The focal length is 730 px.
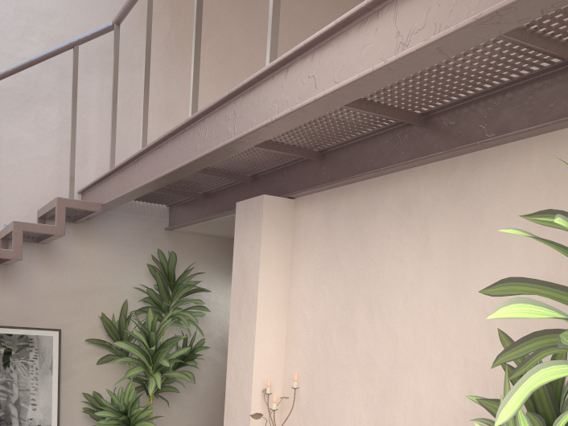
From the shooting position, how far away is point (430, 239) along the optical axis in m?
2.97

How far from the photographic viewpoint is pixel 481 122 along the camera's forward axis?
2.78 meters

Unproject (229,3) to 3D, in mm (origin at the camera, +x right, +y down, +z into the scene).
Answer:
(-428, -1641, 6675)

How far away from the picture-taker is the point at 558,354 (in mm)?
1856

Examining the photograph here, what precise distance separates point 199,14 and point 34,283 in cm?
292

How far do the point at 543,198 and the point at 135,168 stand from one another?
8.71 feet

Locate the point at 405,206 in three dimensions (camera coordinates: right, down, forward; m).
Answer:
(0.51, -0.03, 3.17)

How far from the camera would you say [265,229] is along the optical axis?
13.3 ft

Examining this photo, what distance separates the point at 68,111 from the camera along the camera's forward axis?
600 cm

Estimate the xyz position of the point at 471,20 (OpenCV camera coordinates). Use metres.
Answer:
(0.41, -0.40, 1.73)

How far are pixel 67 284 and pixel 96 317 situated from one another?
33 centimetres

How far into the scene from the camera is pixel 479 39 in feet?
5.94

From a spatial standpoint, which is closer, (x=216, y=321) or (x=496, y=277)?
(x=496, y=277)

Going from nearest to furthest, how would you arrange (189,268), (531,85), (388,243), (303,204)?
(531,85), (388,243), (303,204), (189,268)

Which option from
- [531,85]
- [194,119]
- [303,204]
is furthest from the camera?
[303,204]

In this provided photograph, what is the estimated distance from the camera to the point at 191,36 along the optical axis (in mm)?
6501

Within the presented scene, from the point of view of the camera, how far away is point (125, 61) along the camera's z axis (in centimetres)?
624

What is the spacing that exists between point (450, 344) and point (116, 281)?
12.5ft

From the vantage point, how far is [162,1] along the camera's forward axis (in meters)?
6.43

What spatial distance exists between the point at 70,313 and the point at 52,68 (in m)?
1.80

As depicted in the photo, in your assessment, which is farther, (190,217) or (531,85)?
(190,217)

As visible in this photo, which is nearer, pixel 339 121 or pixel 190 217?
pixel 339 121

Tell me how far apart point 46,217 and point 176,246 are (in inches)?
41.6
